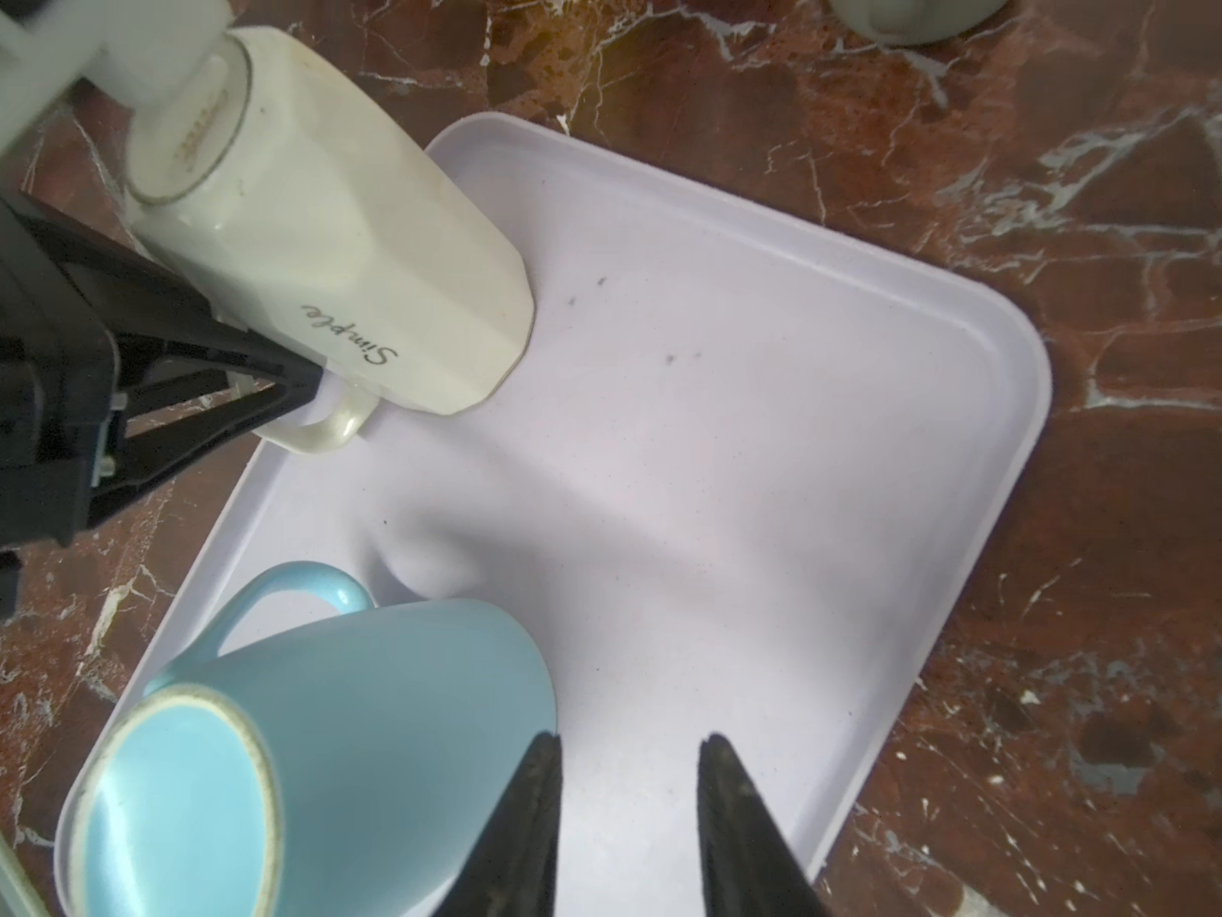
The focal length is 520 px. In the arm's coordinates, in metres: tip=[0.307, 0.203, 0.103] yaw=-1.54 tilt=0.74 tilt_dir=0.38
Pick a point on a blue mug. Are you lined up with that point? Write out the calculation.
Blue mug: at (298, 778)
Where the gripper would land, going straight down: (694, 675)
Gap right in the picture ≈ -0.066 m
Gap up in the picture ≈ -0.007 m
Picture right, in the arm's axes = (cos(yaw), sin(yaw)) = (cos(-1.54), sin(-1.54)) = (0.031, -1.000)
Picture up, in the arm's axes = (-sin(yaw), cos(yaw)) = (1.000, 0.031)
Move = gap right * picture right + gap up * picture up = -0.066 * (0.031, -1.000) + (-0.007) * (1.000, 0.031) = (-0.009, 0.066) m
New position = tip + move = (0.307, 0.203) + (-0.009, 0.066) = (0.298, 0.269) m
Distance to move = sqrt((-0.009)^2 + 0.066^2) = 0.067 m
Lined up (within 0.02 m)? 0.067 >= 0.02, so no
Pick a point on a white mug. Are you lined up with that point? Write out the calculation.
White mug: at (287, 199)
Where the gripper would land, going straight down: (694, 675)
Gap right in the picture ≈ -0.089 m
Gap up in the picture ≈ 0.123 m
Picture right, in the arm's axes = (cos(yaw), sin(yaw)) = (cos(-1.54), sin(-1.54)) = (0.031, -1.000)
Picture up, in the arm's axes = (-sin(yaw), cos(yaw)) = (1.000, 0.031)
Move = gap right * picture right + gap up * picture up = -0.089 * (0.031, -1.000) + 0.123 * (1.000, 0.031) = (0.120, 0.093) m
New position = tip + move = (0.307, 0.203) + (0.120, 0.093) = (0.427, 0.296) m
Distance to move = sqrt(0.120^2 + 0.093^2) = 0.152 m
Lined up (within 0.02 m)? 0.152 >= 0.02, so no
